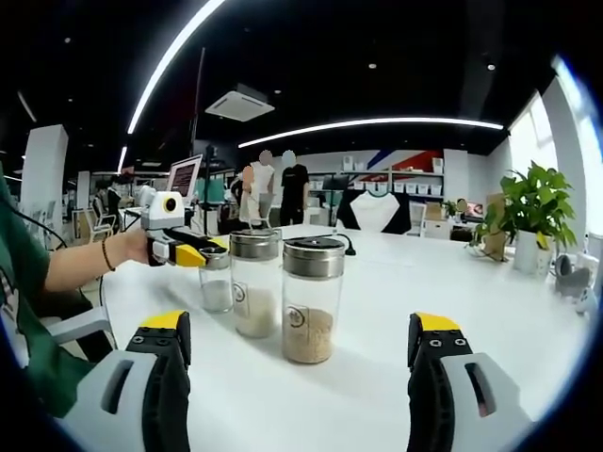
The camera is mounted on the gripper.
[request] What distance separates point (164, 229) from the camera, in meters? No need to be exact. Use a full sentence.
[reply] The range from the camera to point (164, 229) is 0.28 m.
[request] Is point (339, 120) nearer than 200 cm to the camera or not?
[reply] No
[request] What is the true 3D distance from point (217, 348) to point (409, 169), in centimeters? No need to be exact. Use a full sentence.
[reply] The 3D distance between point (217, 348) and point (409, 169) comes to 515 cm.
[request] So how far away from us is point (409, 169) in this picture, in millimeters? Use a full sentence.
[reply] The distance from the camera to point (409, 169) is 4221 mm.
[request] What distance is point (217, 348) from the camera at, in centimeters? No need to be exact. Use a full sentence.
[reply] From the lens, point (217, 348) is about 17 cm away.
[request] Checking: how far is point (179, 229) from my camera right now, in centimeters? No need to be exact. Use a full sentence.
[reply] Point (179, 229) is at a depth of 30 cm.
